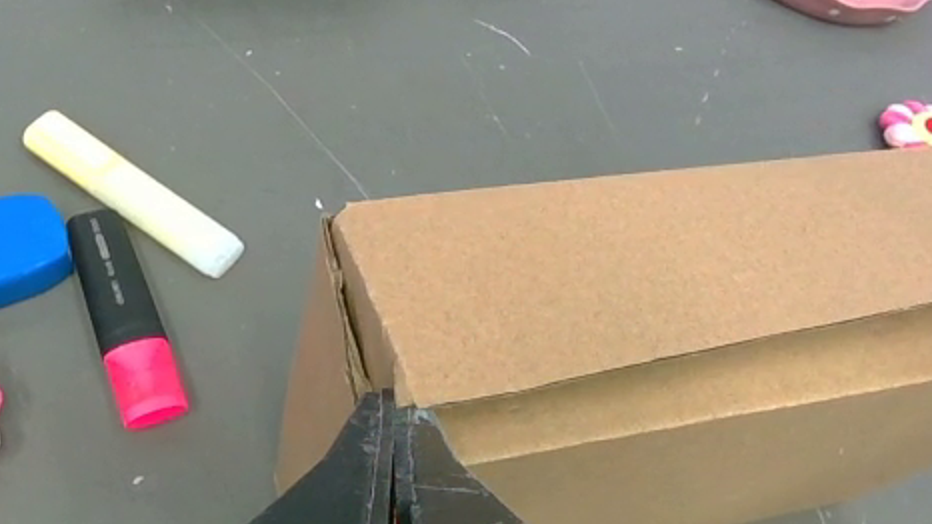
Query: Is the strip of image to the left of the blue eraser narrower than the strip to its right?
Result: yes
Query: If this photo were mirrored left to right, would the blue eraser end up on the left half?
Result: no
